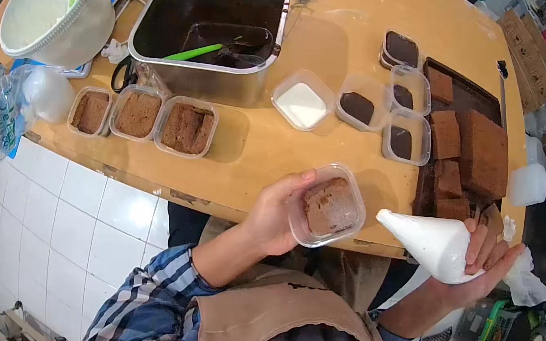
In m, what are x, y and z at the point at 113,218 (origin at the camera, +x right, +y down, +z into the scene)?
(-0.741, 0.239, 0.998)

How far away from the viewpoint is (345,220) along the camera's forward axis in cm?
26.5

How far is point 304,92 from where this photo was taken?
1.173 ft

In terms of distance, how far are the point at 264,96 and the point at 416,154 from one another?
0.268 m

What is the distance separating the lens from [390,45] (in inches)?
13.68

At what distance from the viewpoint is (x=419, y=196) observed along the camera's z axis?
1.121 feet

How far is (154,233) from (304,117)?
941 millimetres

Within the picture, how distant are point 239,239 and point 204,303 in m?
0.084

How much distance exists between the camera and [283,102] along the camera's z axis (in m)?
0.353

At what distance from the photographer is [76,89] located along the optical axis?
339 mm

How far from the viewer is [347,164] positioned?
0.359 meters

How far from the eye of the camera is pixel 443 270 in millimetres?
182

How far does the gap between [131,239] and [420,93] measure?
1187mm

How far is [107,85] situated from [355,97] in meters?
0.414

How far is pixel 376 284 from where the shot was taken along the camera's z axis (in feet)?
1.642

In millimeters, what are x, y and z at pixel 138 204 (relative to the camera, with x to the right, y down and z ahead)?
(-608, 162, 1023)

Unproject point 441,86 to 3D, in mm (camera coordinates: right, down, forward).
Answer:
(323, -150, 380)
